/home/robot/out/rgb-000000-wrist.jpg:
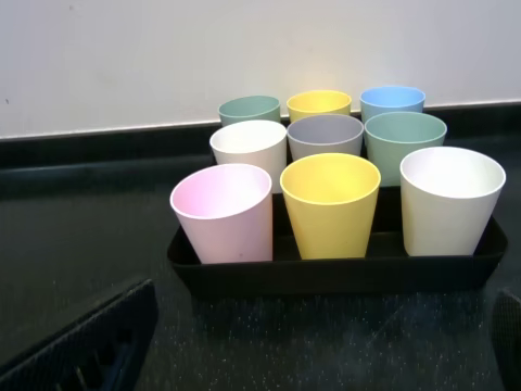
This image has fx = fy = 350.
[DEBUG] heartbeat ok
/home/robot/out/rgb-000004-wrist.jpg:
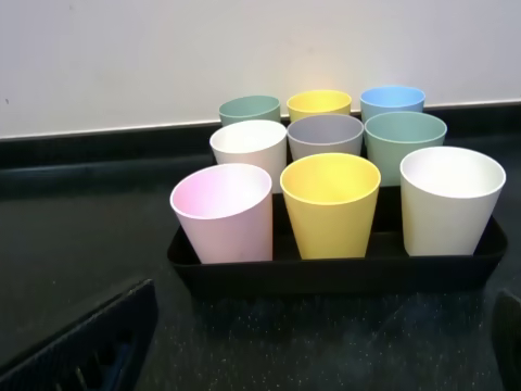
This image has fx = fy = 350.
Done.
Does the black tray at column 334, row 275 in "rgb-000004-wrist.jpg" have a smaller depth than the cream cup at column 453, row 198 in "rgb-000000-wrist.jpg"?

no

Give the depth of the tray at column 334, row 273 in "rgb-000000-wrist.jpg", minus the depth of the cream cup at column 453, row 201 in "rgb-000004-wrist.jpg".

3.6 cm

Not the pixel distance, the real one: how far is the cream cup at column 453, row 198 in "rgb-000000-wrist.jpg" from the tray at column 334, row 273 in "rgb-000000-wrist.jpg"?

~9.9 cm

